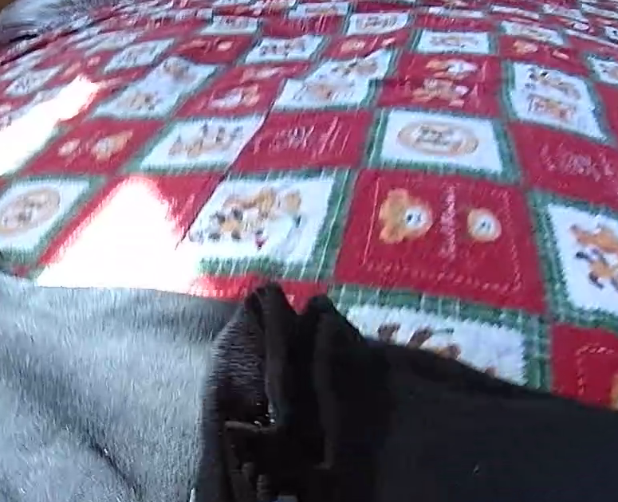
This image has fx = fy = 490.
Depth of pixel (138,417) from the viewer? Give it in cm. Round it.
15cm.
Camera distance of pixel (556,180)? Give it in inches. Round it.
11in.
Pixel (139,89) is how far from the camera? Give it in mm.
469mm.
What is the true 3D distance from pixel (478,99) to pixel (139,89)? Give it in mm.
322mm.
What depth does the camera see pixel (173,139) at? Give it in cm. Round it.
37cm.
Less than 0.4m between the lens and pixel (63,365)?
Yes.
